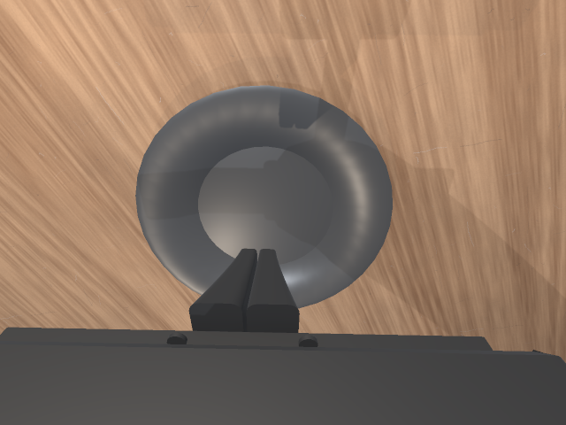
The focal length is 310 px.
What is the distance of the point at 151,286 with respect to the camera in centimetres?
22.2

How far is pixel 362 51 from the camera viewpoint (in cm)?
15.0

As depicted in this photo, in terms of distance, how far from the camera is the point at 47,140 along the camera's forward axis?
0.562ft

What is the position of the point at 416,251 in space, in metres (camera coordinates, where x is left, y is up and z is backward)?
(-0.090, -0.026, -0.207)

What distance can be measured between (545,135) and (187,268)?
221mm

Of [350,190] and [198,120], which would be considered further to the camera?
[350,190]

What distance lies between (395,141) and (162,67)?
0.419ft

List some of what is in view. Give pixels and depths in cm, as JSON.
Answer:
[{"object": "plate", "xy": [264, 190], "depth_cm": 18.1}]

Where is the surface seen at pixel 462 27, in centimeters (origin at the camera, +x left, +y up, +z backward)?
(-8.4, 8.7, -14.5)

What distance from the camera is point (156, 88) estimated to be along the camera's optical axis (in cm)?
15.8

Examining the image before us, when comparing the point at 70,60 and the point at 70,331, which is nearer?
the point at 70,331

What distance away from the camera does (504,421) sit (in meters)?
0.062

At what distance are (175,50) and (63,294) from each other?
0.192 m

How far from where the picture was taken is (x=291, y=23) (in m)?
0.144

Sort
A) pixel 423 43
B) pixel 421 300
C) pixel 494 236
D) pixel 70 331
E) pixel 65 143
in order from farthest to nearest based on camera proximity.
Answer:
pixel 421 300 → pixel 494 236 → pixel 65 143 → pixel 423 43 → pixel 70 331

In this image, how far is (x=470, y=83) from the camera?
157 millimetres

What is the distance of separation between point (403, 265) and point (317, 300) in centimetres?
6.4

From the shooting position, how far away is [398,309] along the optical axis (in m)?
0.233
